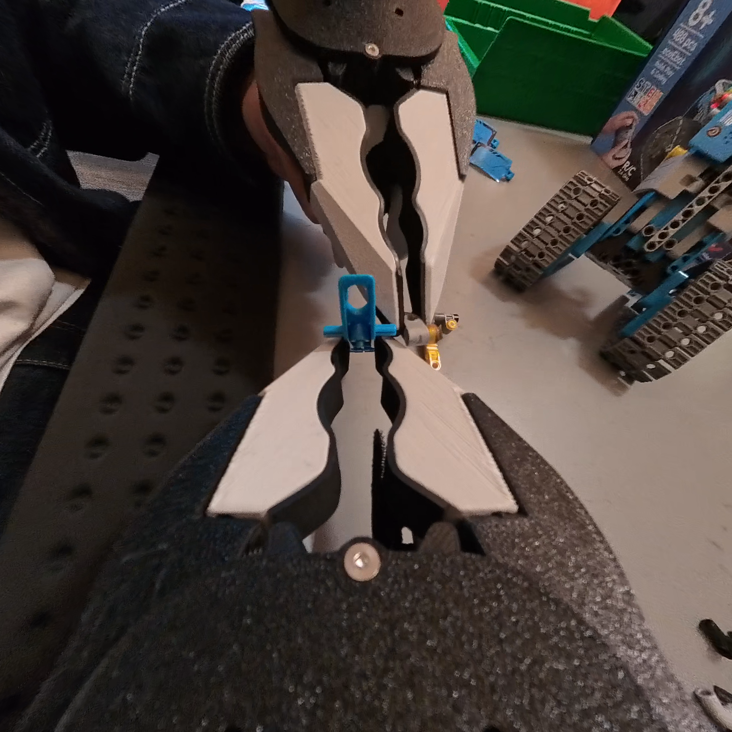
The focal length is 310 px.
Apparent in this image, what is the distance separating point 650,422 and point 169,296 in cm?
35.8

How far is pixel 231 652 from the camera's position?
42mm

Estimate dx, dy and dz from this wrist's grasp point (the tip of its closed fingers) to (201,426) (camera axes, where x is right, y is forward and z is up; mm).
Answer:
(-81, 1, -46)

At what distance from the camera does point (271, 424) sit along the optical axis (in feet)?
0.275

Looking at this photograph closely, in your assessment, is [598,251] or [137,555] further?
[598,251]

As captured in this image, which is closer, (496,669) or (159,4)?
(496,669)

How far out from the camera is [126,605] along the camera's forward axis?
0.050 meters

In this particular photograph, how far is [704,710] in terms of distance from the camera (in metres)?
0.154

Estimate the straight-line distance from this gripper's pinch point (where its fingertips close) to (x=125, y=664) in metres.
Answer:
0.128

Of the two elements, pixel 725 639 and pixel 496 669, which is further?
pixel 725 639

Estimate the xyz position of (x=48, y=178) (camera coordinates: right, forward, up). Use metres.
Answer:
(-0.188, 0.182, 0.111)

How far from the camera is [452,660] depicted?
4.1 cm

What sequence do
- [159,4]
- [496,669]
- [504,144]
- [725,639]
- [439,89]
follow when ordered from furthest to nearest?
[504,144] > [159,4] > [725,639] > [439,89] > [496,669]

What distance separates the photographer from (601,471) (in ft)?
0.693

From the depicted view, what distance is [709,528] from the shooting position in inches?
8.11

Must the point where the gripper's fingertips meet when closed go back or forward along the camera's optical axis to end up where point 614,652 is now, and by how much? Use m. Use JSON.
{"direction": "back", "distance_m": 0.108}

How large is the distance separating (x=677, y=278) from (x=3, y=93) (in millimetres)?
466

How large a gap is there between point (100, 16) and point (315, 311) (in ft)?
0.762

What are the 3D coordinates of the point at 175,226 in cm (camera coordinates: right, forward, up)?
(-13.2, 21.4, 9.7)

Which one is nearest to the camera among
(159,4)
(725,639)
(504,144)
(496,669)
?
(496,669)

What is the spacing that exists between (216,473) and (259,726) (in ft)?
0.146

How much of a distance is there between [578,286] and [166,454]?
0.371m

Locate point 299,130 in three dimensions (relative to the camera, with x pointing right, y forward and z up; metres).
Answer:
(-0.025, 0.115, 0.088)

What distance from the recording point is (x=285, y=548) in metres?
0.056

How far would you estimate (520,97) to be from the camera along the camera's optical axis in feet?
1.496

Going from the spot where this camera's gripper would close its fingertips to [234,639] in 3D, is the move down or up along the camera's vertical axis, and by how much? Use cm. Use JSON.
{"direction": "down", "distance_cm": 5.4}

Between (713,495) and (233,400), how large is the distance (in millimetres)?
334
